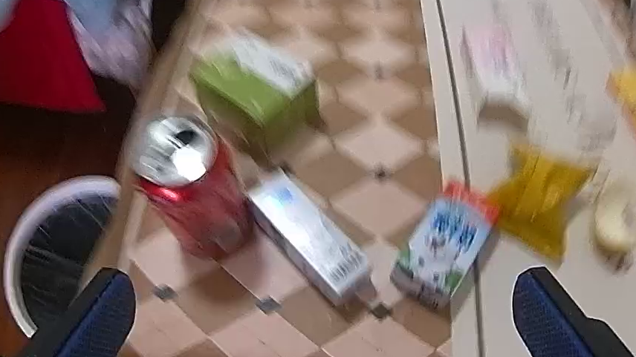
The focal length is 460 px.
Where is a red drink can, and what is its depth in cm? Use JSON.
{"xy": [180, 164], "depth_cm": 26.9}
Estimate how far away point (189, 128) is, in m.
0.28
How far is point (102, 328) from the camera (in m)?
0.09
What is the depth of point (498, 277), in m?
0.33
